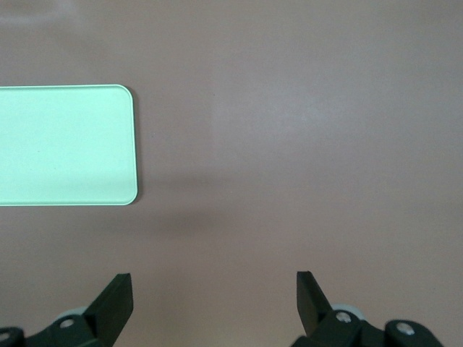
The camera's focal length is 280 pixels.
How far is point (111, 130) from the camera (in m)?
0.618
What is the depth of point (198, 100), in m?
0.608
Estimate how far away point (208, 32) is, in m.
0.588
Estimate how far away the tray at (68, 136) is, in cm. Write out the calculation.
Physical size ≈ 26.7 cm
Opposite edges: (67, 86), (68, 205)
Size in pixels = √((68 − 67)² + (205 − 86)²) = 119 px
Distance from the camera = focal length × physical size / size in pixels = 280 × 26.7 / 119 = 62.8 cm
